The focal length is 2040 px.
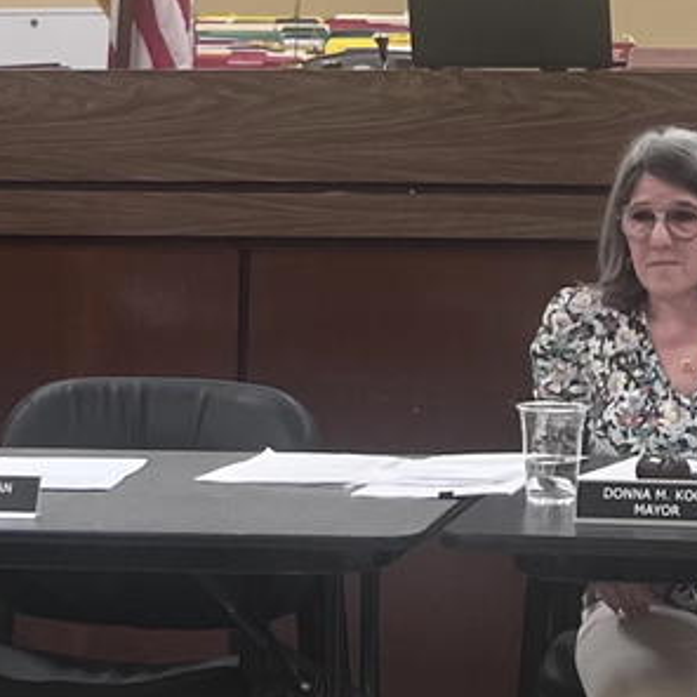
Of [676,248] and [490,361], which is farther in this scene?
[490,361]

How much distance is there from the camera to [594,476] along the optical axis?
2297 mm

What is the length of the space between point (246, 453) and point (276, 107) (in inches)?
36.3

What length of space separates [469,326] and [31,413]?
0.88 meters

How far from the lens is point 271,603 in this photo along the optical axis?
278cm

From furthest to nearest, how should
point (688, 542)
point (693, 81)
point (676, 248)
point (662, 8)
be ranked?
point (662, 8) > point (693, 81) > point (676, 248) > point (688, 542)

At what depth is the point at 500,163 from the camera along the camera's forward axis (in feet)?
11.5

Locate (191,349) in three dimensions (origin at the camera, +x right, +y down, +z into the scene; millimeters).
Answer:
(-277, 2, 3641)

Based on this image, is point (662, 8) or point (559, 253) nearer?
point (559, 253)

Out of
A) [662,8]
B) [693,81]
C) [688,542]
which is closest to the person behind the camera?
[688,542]

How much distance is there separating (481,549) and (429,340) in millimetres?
1547

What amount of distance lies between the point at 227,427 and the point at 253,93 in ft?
2.78

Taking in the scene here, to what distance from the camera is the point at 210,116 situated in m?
3.61

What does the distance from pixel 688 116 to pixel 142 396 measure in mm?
1092

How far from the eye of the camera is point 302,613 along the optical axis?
275cm

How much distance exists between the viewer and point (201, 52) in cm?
441

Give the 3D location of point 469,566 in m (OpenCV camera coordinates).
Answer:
(0.21, 0.38, 3.54)

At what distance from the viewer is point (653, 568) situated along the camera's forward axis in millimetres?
2035

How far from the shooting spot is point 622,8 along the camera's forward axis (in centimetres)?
597

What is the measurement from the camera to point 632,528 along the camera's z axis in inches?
82.5

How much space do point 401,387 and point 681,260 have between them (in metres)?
0.86

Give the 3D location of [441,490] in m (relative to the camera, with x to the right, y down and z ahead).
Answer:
(0.11, 0.17, 2.37)

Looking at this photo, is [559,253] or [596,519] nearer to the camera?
[596,519]
